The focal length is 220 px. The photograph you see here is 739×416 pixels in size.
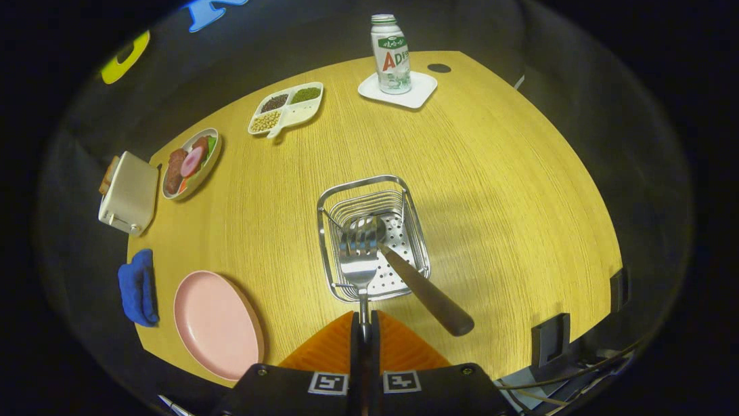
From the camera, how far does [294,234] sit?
27.6 cm

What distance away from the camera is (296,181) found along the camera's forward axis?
31.2 cm

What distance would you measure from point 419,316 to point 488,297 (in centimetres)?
8.4

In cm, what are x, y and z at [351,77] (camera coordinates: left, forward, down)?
(4.1, 42.2, -35.3)

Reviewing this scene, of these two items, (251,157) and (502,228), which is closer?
(502,228)

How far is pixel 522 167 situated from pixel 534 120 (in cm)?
16.5

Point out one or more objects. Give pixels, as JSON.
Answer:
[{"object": "dark-handled spoon", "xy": [402, 269]}, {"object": "square wire cutlery holder", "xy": [328, 208]}]

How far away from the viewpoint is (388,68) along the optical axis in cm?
30.9

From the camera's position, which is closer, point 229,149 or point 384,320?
point 384,320

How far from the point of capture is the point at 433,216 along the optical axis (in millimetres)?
255

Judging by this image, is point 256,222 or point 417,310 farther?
point 256,222

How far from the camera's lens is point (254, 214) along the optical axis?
0.300 metres

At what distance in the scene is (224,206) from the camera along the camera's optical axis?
318 mm

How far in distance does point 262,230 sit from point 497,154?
1.216 feet

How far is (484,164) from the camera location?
0.905 feet

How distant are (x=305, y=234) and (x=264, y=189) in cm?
12.1

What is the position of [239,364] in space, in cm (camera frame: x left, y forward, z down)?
(19.1, 18.8, 25.6)

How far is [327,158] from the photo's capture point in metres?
0.320
